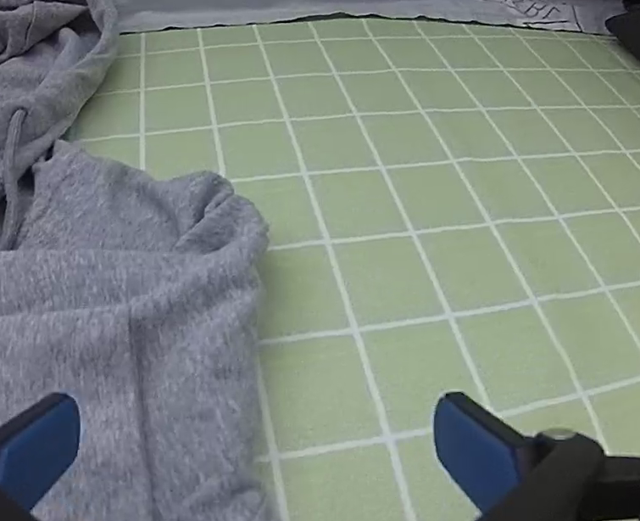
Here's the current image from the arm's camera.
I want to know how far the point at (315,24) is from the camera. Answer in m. 0.418 metres.
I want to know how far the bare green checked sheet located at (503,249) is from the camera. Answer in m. 0.270 metres.
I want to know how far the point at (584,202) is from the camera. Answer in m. 0.297 metres.
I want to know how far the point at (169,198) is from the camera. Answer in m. 0.249 metres.
